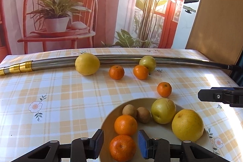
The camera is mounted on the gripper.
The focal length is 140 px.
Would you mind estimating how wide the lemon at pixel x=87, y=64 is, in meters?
~0.058 m.
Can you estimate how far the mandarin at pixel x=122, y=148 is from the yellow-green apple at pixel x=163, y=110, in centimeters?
~9.8 cm.
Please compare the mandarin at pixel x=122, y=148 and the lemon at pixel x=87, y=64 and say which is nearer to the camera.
The mandarin.
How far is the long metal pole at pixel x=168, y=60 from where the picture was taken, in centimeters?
~42.3 cm.
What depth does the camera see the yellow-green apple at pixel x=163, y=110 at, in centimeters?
~22.8 cm.
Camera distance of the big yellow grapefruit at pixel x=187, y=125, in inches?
~7.8 in.
